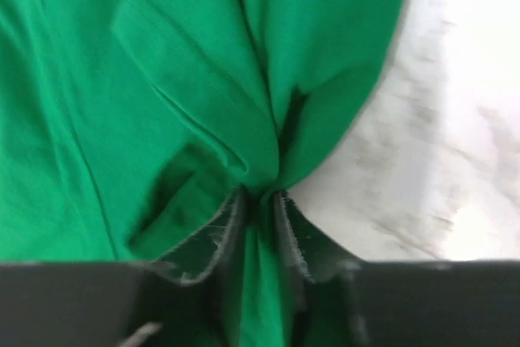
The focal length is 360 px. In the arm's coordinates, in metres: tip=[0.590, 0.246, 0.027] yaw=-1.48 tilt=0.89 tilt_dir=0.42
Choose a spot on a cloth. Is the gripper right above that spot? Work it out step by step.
Cloth: pixel (202, 81)
Going straight down, the gripper lands at: (260, 197)
Error right in the picture ≈ -0.016 m
Error up in the picture ≈ 0.047 m
Picture right, in the arm's axes = (cos(yaw), sin(yaw)) = (cos(-1.48), sin(-1.48)) = (0.091, -0.996)
Picture up, in the arm's axes = (-sin(yaw), cos(yaw)) = (0.996, 0.091)
Move = error right × picture right + error up × picture up = -0.016 × (0.091, -0.996) + 0.047 × (0.996, 0.091) = (0.045, 0.020) m
New position = tip + move = (0.590, 0.246) + (0.045, 0.020) = (0.635, 0.266) m
Length of the move = √(0.045² + 0.020²) = 0.049 m
Lined up (within 0.02 m)? 0.049 ≥ 0.02, so no
